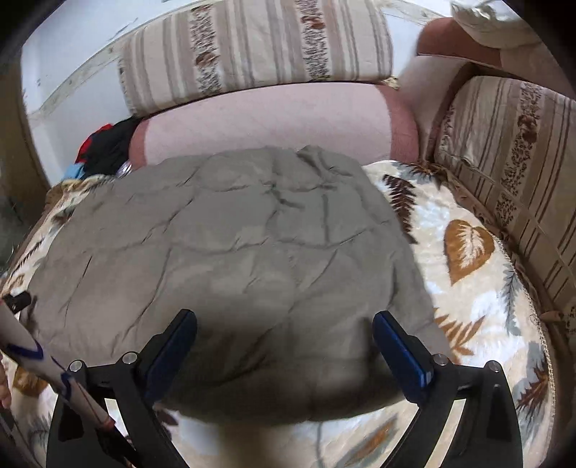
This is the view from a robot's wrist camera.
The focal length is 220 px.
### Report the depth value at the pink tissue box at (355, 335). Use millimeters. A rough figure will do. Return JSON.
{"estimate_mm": null}

